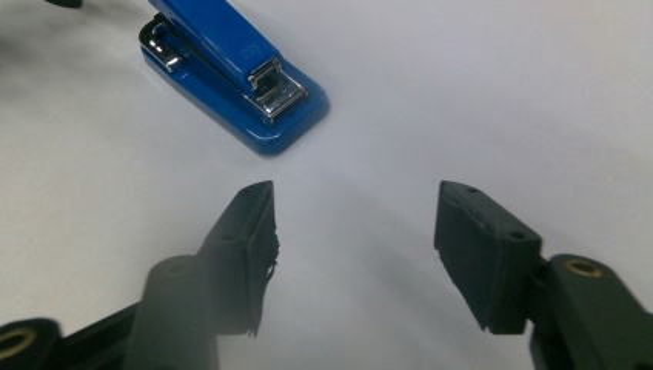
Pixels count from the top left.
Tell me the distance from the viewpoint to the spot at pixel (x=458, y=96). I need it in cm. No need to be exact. roughly 18 cm
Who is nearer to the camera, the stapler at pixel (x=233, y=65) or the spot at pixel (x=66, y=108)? the stapler at pixel (x=233, y=65)
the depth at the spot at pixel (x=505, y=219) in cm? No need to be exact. roughly 8 cm
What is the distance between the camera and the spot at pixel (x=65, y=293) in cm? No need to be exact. roughly 15 cm
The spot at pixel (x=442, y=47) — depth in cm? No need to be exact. roughly 19 cm
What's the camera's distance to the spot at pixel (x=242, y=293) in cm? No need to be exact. roughly 7 cm
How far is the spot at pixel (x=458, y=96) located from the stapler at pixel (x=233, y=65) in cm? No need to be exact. roughly 11 cm
